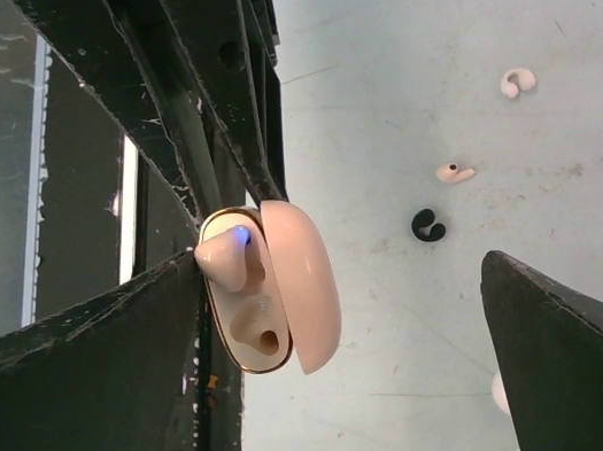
What depth would a depth sensor at the camera report for the black earbud seen at (423, 220)?
38.2 centimetres
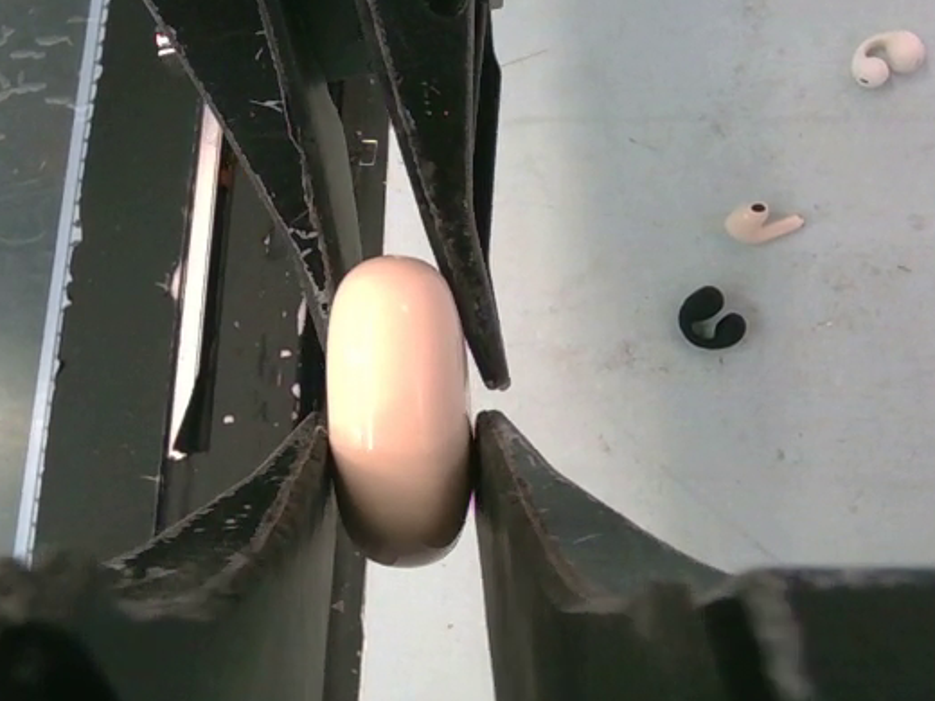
What depth would a depth sensor at the camera report for the white C-shaped earbud seen at (890, 54)?
32.6 centimetres
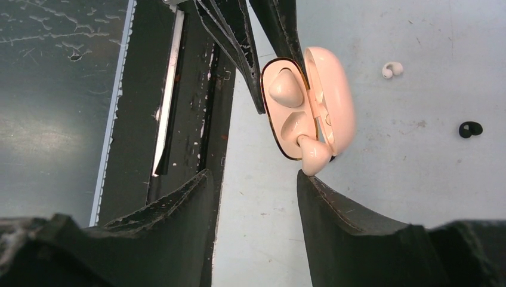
What depth would a depth sensor at the camera report for the small curved pink earbud seen at (317, 152)?
12.1 centimetres
